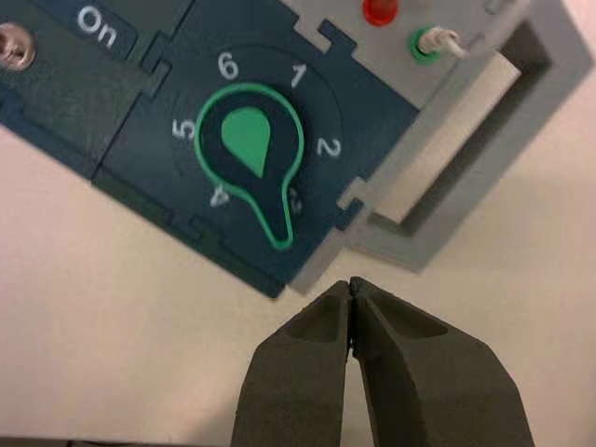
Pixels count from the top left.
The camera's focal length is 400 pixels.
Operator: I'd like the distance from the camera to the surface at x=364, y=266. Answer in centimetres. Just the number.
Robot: 27.5
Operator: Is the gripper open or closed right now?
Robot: The gripper is closed, with its two finger tips touching.
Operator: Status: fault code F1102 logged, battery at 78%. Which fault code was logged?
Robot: The logged fault code is F1102.
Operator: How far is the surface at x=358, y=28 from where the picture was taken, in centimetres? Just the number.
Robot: 15.5
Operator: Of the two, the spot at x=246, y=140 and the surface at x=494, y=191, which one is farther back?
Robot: surface at x=494, y=191
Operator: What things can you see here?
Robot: I can see a dark blue and grey panel with a numbered dial, a red socket, a green socket with something plugged in, a round metal button-like part, a pale tabletop and the dark gripper fingers.
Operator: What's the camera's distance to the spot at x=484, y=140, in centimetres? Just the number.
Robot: 16.8
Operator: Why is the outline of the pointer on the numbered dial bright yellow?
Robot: The pointer's outline is actually green, not yellow.
